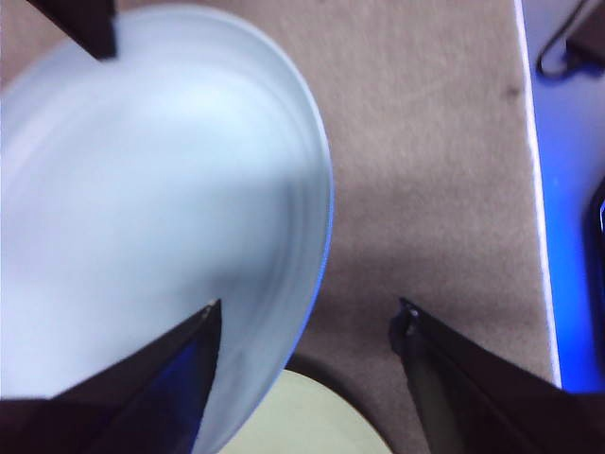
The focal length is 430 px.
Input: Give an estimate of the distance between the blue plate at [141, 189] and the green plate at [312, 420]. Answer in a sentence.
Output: The direct distance between the blue plate at [141, 189] and the green plate at [312, 420] works out to 187 mm.
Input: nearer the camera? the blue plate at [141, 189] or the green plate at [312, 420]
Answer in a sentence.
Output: Comparing the blue plate at [141, 189] with the green plate at [312, 420], the nearer to the camera is the blue plate.
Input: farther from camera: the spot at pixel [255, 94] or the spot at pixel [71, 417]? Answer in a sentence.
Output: Of the spot at pixel [255, 94] and the spot at pixel [71, 417], the one sitting further away is the spot at pixel [255, 94].
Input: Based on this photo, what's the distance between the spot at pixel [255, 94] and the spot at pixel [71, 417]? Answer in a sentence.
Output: The segment joining the spot at pixel [255, 94] and the spot at pixel [71, 417] has a length of 178 mm.
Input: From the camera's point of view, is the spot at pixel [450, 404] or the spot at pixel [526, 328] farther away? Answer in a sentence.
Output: Comparing the spot at pixel [526, 328] with the spot at pixel [450, 404], the object at greater depth is the spot at pixel [526, 328].
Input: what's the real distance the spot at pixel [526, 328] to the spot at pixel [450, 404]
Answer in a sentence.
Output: The real-world distance between the spot at pixel [526, 328] and the spot at pixel [450, 404] is approximately 161 mm.
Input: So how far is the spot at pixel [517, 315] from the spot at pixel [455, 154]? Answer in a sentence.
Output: The spot at pixel [455, 154] lies at a distance from the spot at pixel [517, 315] of about 98 mm.
